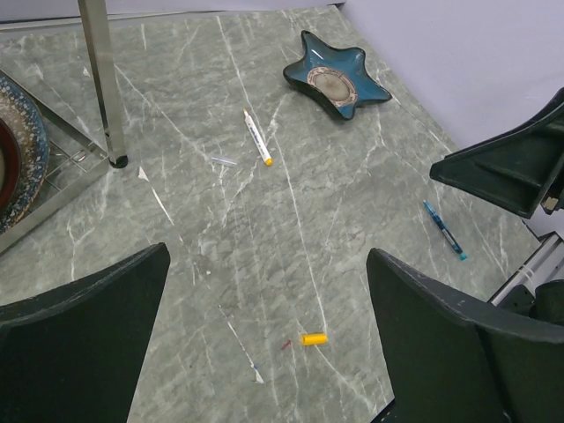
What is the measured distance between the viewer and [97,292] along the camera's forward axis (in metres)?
0.093

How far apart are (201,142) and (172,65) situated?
0.531 feet

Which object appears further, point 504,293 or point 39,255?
point 504,293

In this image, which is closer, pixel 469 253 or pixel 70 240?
pixel 70 240

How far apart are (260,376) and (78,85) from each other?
473 millimetres

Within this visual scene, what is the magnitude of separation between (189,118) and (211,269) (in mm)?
245

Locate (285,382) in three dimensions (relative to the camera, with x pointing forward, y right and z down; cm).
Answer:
(40.1, 0.5, 19.7)

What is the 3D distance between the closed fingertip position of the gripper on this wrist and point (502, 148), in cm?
21.4

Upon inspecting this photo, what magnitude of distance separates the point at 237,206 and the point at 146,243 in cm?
13.1

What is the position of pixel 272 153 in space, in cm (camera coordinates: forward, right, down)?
(55.4, -1.3, -9.6)

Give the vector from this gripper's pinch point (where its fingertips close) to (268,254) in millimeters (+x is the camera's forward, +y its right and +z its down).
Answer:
(320, -11, 37)

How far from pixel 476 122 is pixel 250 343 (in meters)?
0.652

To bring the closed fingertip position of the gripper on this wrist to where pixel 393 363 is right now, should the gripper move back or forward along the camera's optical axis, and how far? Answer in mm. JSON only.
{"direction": "back", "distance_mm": 35}

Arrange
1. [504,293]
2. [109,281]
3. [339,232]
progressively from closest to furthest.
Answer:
[109,281], [339,232], [504,293]

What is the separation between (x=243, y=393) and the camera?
382 millimetres

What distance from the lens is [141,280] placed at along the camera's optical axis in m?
0.122

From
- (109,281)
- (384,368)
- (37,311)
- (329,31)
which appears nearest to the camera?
(37,311)

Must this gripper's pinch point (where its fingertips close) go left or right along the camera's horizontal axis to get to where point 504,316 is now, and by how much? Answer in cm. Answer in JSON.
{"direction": "right", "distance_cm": 5.7}

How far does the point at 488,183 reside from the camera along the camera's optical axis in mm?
266

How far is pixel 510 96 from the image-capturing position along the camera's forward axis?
65.9cm

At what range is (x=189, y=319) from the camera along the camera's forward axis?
0.399 m

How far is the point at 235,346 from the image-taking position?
1.318ft

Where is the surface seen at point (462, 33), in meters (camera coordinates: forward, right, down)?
(0.682, 0.363, -0.360)

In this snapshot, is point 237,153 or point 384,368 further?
point 237,153

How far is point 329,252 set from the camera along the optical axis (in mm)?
502

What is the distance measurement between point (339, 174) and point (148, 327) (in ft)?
1.595

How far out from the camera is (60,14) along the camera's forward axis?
1.773 feet
